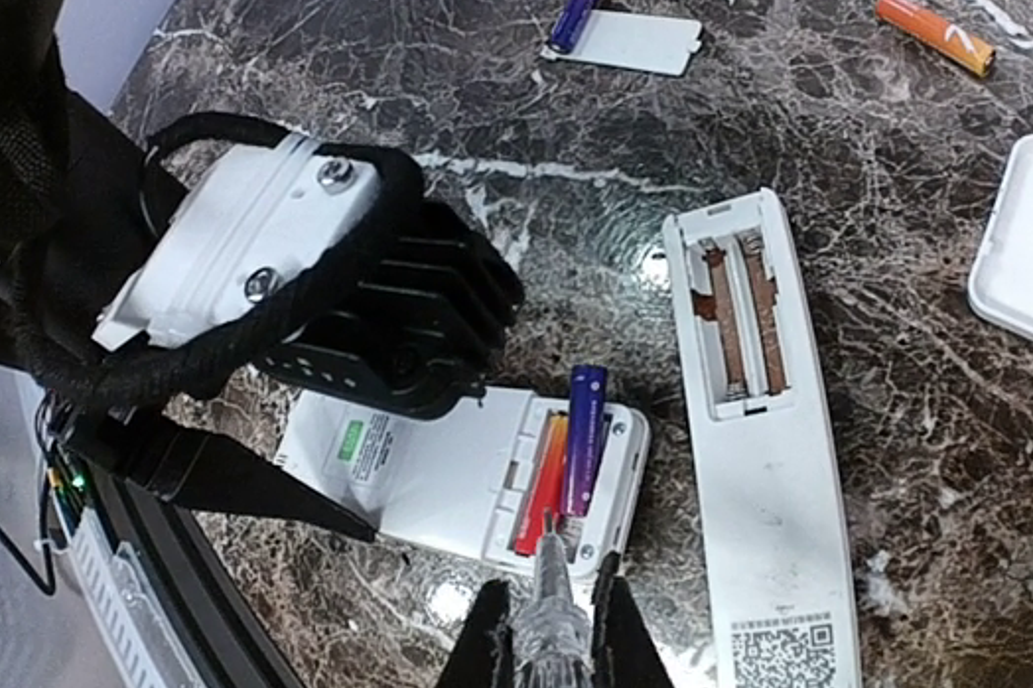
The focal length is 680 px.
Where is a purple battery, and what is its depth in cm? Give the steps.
Pixel: (588, 399)
Edges: (579, 516), (589, 364)
Apparent size = sqrt((589 - 579)^2 + (516 - 364)^2) = 152 px
Actual size ≈ 4.3 cm
Distance = focal length * actual size / apparent size = 680 * 4.3 / 152 = 19.2 cm
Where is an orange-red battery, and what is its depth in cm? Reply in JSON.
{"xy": [933, 30], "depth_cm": 17.8}
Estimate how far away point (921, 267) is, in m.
0.171
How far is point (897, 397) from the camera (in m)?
0.164
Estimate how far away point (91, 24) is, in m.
0.489
